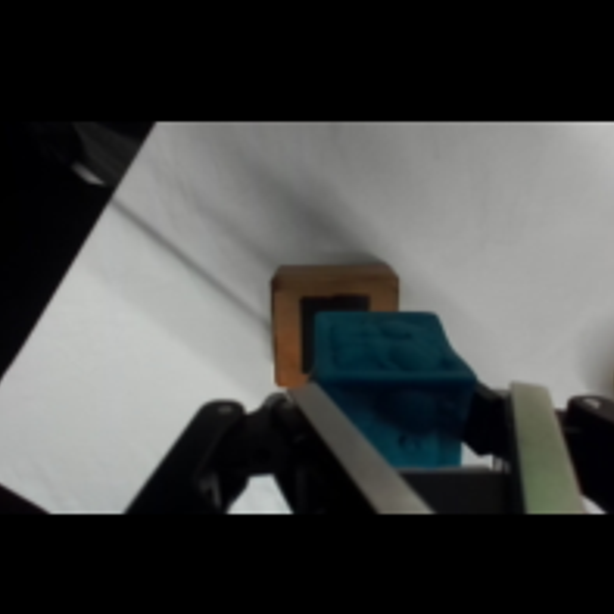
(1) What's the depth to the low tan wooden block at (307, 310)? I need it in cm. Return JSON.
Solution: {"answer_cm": 26.3}
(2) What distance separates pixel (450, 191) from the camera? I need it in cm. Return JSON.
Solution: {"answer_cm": 27.1}
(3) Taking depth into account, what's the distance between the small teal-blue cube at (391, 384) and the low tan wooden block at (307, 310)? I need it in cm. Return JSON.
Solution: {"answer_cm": 14.3}
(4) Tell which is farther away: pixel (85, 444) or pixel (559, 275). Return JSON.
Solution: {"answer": "pixel (85, 444)"}
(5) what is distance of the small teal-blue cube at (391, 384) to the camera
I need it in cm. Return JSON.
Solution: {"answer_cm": 12.4}
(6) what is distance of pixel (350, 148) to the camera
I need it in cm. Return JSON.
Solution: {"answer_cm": 26.7}
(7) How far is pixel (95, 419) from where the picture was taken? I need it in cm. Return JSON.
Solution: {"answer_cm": 34.6}
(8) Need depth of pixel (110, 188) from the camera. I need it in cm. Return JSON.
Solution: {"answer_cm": 28.6}
